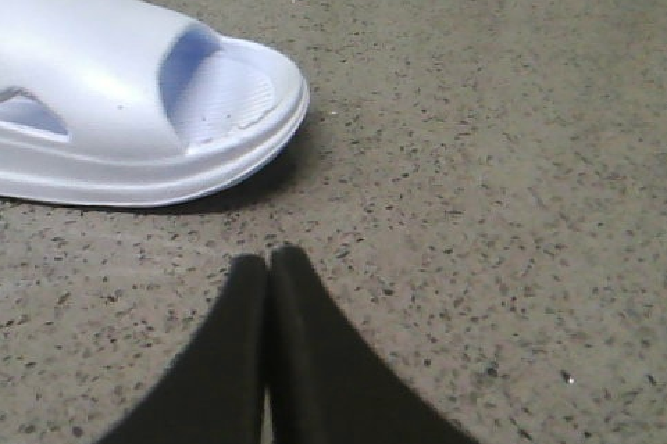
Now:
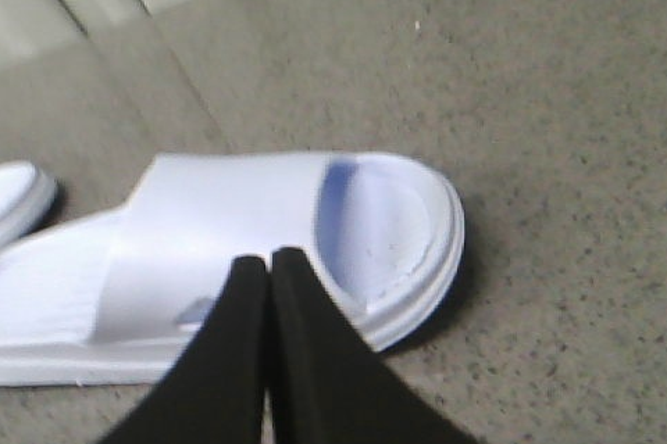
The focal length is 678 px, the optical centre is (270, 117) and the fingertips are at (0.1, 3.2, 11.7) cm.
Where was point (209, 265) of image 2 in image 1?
[27, 63]
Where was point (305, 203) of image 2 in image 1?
[157, 43]
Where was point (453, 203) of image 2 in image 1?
[303, 88]
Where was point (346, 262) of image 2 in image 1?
[180, 118]
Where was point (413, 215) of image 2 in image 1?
[259, 93]
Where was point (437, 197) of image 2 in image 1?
[289, 80]
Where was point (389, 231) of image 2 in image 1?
[230, 104]
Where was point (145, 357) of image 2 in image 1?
out of view
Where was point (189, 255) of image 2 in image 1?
[5, 48]
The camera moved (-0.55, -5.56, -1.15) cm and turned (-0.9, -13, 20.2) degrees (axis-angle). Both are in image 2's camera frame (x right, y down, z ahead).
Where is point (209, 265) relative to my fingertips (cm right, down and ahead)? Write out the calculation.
Match in image 1: (27, 63)
Lens distortion: small
Corrected for the turn = (27, 63) rotated by (0.9, 13, -20.2) degrees = (182, 112)
Shift in y = 112 - 265 = -153 px
Pixels from centre = 112 - 117 = -5 px
Depth = (focal length · move down - pixels from centre · move ahead) / shift = (678 · (-5.56) - (-5) · (-1.15)) / (-153) = (-3769.68 - 5.75) / (-153) = -3775.43 / (-153) = 24.7 cm
Right of the camera = (x - centre x) · depth / focal length = (209 - 270) · 24.7 / 678 = -2.2 cm
Down from the camera = (y - centre y) · depth / focal length = (265 - 117) · 24.7 / 678 = 5.4 cm
From the fingertips = (right, down, depth) - fingertips = (-2.2, 5.4, 24.7) - (0.1, 3.2, 11.7) = (-2.3, 2.2, 13.0) cm
If I closed now, would that point be between the fingertips? no
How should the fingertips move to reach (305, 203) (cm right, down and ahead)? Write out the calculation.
Match in image 1: (157, 43)
Lens distortion: small
Corrected for the turn = (157, 43) rotated by (0.9, 13, -20.2) degrees = (289, 50)
Shift in y = 50 - 203 = -153 px
Pixels from centre = 50 - 117 = -67 px
Depth = (focal length · move down - pixels from centre · move ahead) / shift = (678 · (-5.56) - (-67) · (-1.15)) / (-153) = (-3769.68 - 77.05) / (-153) = -3846.73 / (-153) = 25.1 cm
Right of the camera = (x - centre x) · depth / focal length = (305 - 270) · 25.1 / 678 = 1.3 cm
Down from the camera = (y - centre y) · depth / focal length = (203 - 117) · 25.1 / 678 = 3.2 cm
From the fingertips = (right, down, depth) - fingertips = (1.3, 3.2, 25.1) - (0.1, 3.2, 11.7) = (1.2, 0.0, 13.4) cm
If I closed now, would that point be between the fingertips? no
